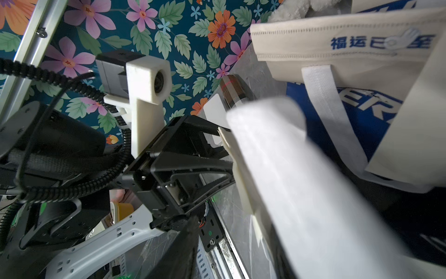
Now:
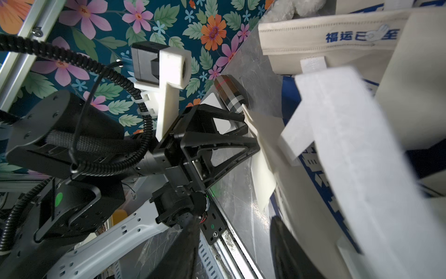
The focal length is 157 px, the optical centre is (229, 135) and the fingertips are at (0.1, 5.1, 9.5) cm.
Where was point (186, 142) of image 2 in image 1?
[157, 166]
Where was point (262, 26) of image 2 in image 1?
[255, 28]
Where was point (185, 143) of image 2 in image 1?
[156, 167]
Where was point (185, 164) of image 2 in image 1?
[158, 188]
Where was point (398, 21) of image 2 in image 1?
[433, 24]
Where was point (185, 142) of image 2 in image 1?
[155, 167]
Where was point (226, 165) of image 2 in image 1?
[208, 189]
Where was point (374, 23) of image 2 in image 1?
[397, 27]
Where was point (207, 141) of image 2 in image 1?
[181, 166]
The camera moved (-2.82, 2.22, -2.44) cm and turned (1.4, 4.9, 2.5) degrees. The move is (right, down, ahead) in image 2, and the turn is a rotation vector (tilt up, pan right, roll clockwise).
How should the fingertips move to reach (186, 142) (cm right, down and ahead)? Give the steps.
Match in image 1: (157, 166)
Lens distortion: small
Without the rotation = (157, 166) rotated by (-1.4, -4.9, -2.5) degrees = (141, 175)
Parallax in x = 141 - 186 = -45 px
Pixels from centre = 141 - 229 = -88 px
Depth = (focal length × move right - pixels from centre × move ahead) / parallax = (157 × (-2.82) - (-88) × (-2.44)) / (-45) = (-442.74 - 214.72) / (-45) = -657.46 / (-45) = 14.6 cm
Right of the camera ≈ -4.0 cm
Down from the camera ≈ 0.5 cm
Offset = (right, down, depth) - fingertips = (-4.0, 0.5, 14.6) - (0.1, 5.1, 9.5) = (-4.1, -4.6, 5.1) cm
Between the fingers? no
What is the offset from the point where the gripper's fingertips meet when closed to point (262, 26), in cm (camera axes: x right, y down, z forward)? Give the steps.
Match in image 1: (255, 28)
Lens distortion: small
Without the rotation = (255, 28) rotated by (-1.4, -4.9, -2.5) degrees = (237, 34)
Parallax in x = 237 - 262 = -25 px
Pixels from centre = 237 - 229 = 8 px
Depth = (focal length × move right - pixels from centre × move ahead) / parallax = (157 × (-2.82) - 8 × (-2.44)) / (-25) = (-442.74 - (-19.52)) / (-25) = -423.22 / (-25) = 16.9 cm
Right of the camera ≈ 3.5 cm
Down from the camera ≈ -11.0 cm
Offset = (right, down, depth) - fingertips = (3.5, -11.0, 16.9) - (0.1, 5.1, 9.5) = (3.4, -16.1, 7.4) cm
Between the fingers? no
